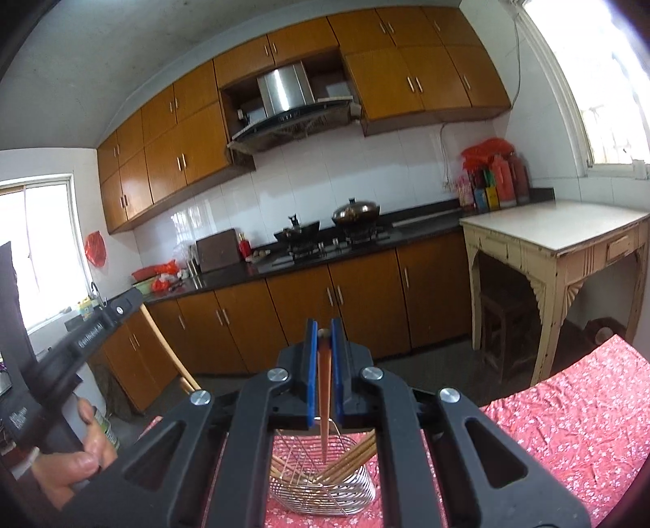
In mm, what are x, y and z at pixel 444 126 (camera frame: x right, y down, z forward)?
(924, -1059, 1545)

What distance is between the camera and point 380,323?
1.392 m

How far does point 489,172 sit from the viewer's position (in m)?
1.418

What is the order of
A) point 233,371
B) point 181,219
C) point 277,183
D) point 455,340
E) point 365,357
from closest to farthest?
point 365,357 < point 455,340 < point 233,371 < point 277,183 < point 181,219

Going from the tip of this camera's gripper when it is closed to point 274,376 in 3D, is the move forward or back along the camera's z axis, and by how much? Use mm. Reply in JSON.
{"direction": "back", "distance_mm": 51}

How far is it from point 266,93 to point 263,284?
1282 mm

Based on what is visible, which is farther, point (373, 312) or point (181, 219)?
point (181, 219)

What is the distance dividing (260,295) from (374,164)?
1.206 m

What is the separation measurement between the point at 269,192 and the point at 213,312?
98.8cm

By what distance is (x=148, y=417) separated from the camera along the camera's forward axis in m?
1.189

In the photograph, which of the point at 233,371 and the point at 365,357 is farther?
the point at 233,371

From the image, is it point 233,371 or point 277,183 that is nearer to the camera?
point 233,371

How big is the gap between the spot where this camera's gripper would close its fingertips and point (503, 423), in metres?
0.404

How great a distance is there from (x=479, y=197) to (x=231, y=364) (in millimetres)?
2143

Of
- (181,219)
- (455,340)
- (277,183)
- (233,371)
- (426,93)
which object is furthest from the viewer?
(181,219)

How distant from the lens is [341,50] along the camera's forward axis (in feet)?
3.873

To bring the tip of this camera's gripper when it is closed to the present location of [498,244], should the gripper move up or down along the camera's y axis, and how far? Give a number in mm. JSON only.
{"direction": "up", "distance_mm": 114}

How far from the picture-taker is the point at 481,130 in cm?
149.7

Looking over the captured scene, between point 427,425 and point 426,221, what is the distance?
1.643 m

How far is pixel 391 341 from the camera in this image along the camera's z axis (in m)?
1.417

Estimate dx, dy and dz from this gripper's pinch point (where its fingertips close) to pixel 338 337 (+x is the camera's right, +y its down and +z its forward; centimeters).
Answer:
(0.5, -0.6, -2.7)

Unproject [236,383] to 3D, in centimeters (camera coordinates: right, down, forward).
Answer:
(-64.0, 86.5, 160.0)

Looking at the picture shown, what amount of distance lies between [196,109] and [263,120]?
0.645m

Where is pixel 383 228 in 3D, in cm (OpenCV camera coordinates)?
(40.3, -24.4, 165.4)

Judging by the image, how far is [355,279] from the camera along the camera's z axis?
1341 mm

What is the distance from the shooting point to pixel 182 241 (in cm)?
203.0

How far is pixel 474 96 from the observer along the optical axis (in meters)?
1.143
